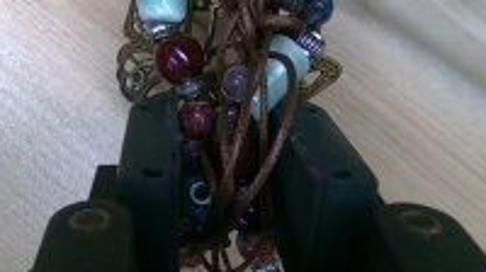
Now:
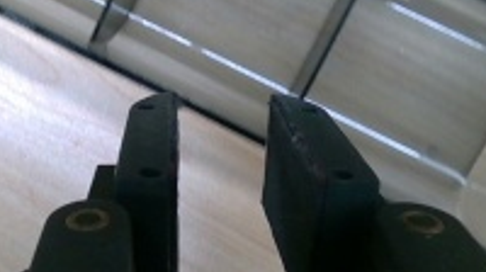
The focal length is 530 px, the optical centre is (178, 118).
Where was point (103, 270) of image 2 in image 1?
on the gripper
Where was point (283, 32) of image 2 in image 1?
out of view
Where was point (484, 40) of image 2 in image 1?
out of view
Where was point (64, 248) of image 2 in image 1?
on the gripper
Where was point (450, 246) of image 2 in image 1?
on the gripper
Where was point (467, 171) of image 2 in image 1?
out of view
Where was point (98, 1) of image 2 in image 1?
out of view
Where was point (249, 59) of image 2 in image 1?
out of view
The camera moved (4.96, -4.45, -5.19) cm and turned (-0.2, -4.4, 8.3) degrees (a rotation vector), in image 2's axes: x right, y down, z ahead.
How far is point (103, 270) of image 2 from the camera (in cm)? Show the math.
In image 1: it moves with the camera, so can't triangulate
Depth ~ 6.1 cm
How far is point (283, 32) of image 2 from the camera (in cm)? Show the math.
In image 1: out of view, so can't triangulate
Depth ~ 16.7 cm
